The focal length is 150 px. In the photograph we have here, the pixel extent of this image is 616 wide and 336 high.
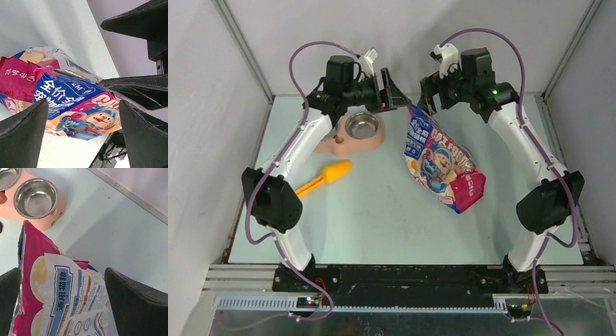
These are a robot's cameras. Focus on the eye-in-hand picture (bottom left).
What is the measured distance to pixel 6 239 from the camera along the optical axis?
17.59 inches

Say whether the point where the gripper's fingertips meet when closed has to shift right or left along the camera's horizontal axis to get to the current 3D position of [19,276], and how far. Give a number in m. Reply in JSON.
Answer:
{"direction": "left", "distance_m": 0.040}

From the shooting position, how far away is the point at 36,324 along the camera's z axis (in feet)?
0.52

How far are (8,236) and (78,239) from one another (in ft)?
0.72

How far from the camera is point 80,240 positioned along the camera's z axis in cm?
45.9

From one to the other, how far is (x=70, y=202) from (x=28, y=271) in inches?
14.63

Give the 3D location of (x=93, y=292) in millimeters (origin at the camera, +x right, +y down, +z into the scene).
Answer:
(14, 66, 253)

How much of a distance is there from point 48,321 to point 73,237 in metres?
0.31

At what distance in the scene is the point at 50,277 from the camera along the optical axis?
184mm

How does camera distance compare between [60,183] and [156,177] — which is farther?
[60,183]

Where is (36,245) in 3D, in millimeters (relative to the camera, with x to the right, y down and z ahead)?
(-58, -8, 180)

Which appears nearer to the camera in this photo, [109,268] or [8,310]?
[8,310]

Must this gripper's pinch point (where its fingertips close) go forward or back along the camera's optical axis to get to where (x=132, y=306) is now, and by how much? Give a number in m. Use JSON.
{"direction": "back", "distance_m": 0.054}

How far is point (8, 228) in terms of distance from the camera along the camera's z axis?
45.4 cm

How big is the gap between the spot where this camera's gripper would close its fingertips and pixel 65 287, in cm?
6.1

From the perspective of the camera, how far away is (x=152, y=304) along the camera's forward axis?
74 millimetres

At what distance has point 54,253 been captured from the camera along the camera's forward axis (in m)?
0.20

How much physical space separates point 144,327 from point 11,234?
0.46 meters

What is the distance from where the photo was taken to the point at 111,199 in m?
0.49

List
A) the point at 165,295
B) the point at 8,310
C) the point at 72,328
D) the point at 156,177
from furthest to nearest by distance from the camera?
the point at 156,177, the point at 72,328, the point at 8,310, the point at 165,295

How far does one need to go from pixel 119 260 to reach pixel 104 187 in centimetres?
24.1

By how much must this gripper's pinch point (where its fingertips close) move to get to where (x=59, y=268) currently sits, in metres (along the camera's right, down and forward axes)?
(-0.012, 0.004, 0.051)

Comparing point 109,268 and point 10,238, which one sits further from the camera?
point 10,238

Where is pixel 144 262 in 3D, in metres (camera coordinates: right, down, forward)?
(0.169, 0.030, 0.456)

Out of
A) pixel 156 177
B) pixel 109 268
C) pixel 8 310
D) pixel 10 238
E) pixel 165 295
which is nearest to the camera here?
pixel 165 295

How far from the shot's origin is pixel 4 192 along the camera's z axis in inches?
16.80

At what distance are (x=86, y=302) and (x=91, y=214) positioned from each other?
0.31 meters
